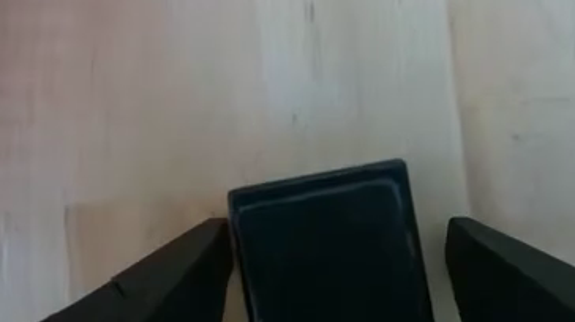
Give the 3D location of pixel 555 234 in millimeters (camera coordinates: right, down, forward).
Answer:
(55, 15, 105)

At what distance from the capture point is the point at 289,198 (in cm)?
9.0

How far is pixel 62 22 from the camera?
10.4 cm

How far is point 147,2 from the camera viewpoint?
104mm

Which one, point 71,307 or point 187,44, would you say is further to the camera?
point 187,44

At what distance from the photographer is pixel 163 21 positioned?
104 millimetres

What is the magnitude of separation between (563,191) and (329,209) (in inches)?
2.02

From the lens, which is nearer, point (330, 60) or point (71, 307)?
point (71, 307)

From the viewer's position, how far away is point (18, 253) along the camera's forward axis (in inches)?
4.12

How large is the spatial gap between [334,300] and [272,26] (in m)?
0.06

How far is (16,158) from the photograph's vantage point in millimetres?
104

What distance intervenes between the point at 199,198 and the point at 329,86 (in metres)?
0.04

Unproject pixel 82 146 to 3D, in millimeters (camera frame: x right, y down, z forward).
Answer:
(-42, -3, 105)

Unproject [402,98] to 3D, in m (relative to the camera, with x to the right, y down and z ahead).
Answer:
(0.024, -0.013, 0.105)

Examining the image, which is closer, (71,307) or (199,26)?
(71,307)

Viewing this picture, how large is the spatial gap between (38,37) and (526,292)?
101 mm

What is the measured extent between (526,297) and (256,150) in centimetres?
5.6

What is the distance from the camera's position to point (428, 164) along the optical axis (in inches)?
4.14

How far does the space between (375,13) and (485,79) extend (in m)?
0.03

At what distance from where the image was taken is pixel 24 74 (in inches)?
4.08

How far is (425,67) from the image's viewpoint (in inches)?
4.13
